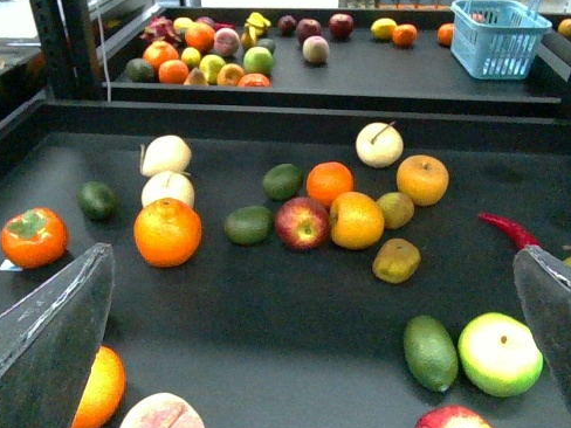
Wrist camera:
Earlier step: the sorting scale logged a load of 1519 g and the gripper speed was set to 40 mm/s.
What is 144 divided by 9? 16
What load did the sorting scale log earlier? 1519 g
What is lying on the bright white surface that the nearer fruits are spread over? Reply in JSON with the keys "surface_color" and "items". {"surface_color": "dark, nearly black, not bright white", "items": "assorted fruits and vegetables"}
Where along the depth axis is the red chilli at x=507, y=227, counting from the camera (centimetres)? Approx. 73.0 cm
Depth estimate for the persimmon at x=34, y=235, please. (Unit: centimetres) Approx. 64.9 cm
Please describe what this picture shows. Various fruits and vegetables are spread out on a dark surface between two gray gripper fingers, with more produce and a plastic basket on another dark surface behind.
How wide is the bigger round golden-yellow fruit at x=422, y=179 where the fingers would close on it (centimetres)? Approx. 8.5 cm
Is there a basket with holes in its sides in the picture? Yes, there is.
